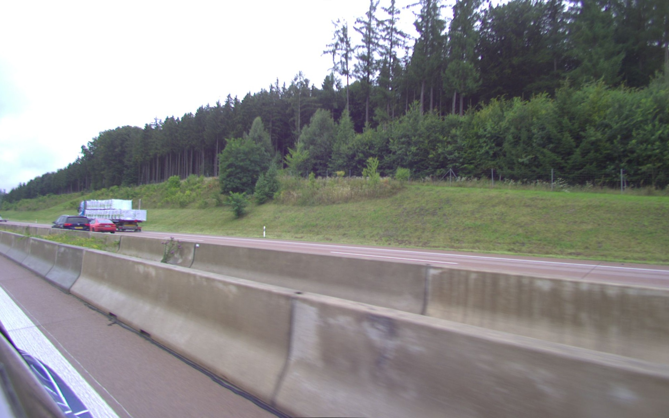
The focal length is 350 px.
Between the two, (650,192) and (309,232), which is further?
(309,232)

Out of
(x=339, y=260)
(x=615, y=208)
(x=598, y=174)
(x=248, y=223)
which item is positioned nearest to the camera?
(x=339, y=260)

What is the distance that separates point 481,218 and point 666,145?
15.2m

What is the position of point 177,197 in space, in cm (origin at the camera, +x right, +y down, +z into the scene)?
(-3054, -201, 6988)

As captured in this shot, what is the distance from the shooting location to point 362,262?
12.2 m

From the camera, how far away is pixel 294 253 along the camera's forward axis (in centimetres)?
1516

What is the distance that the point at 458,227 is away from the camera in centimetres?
2620

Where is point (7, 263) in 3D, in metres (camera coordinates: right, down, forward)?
(-9.97, 1.68, 10.76)

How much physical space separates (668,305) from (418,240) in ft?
77.3

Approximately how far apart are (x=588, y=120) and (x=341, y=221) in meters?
23.7

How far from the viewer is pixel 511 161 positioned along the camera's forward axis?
114ft

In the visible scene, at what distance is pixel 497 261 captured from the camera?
13.5 metres

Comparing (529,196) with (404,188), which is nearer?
(529,196)

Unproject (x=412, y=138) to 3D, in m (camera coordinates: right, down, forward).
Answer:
(10.21, -8.35, 42.83)

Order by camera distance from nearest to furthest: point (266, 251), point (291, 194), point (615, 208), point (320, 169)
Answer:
1. point (266, 251)
2. point (615, 208)
3. point (291, 194)
4. point (320, 169)

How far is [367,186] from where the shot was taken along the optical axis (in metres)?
40.6

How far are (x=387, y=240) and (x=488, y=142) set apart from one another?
18066 mm

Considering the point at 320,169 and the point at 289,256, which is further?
the point at 320,169

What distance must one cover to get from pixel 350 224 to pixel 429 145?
15.6m

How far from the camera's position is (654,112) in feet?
89.3

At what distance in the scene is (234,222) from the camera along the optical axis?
150 feet

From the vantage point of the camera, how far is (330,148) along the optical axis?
191 ft

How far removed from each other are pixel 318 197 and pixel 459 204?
670 inches
